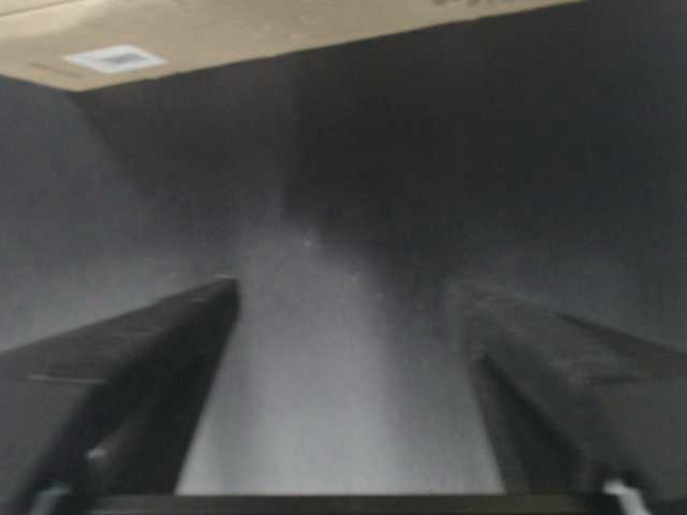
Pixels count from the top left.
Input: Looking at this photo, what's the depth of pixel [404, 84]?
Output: 20.5 centimeters
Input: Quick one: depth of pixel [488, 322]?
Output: 12.6 centimeters
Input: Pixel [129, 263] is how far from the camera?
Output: 22.2 centimeters
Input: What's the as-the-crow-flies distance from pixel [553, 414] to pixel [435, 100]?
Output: 12.7 centimeters
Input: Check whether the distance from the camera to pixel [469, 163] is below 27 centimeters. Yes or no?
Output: Yes
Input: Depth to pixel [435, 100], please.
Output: 20.4 centimeters
